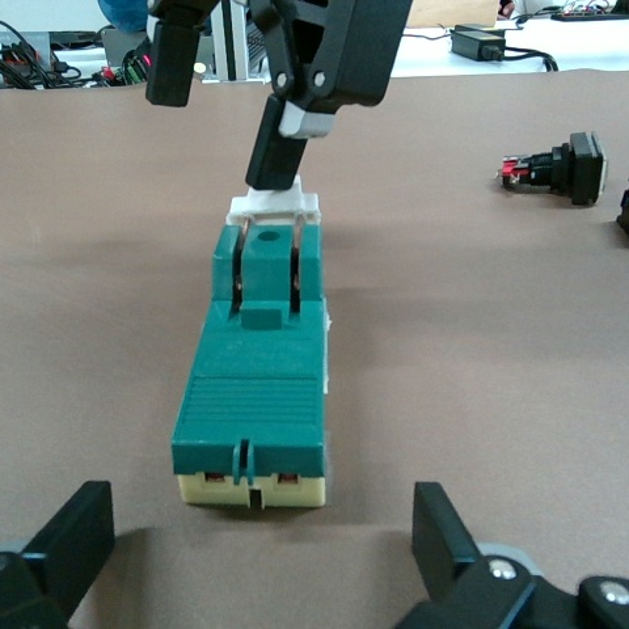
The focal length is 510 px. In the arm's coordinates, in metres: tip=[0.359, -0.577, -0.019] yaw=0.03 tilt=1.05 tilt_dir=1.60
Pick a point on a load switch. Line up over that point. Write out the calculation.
Load switch: at (254, 380)
Where the gripper would land: (261, 512)
Error right in the picture: about 0.000 m
Error up in the picture: about 0.020 m
Picture right, in the arm's axes = (cos(yaw), sin(yaw)) = (cos(0.03), sin(0.03)) = (1.000, 0.030)
Picture up, in the arm's axes = (-sin(yaw), cos(yaw)) = (-0.030, 1.000)
Move = error right * picture right + error up * picture up = 0.000 * (1.000, 0.030) + 0.020 * (-0.030, 1.000) = (-0.001, 0.020) m
Target = tip + move = (0.359, -0.577) + (-0.001, 0.020) = (0.358, -0.557) m
Length of the move = sqrt((-0.001)^2 + 0.020^2) = 0.02002 m
Lined up before moving (within 0.02 m)? 0.02002 >= 0.02, so no
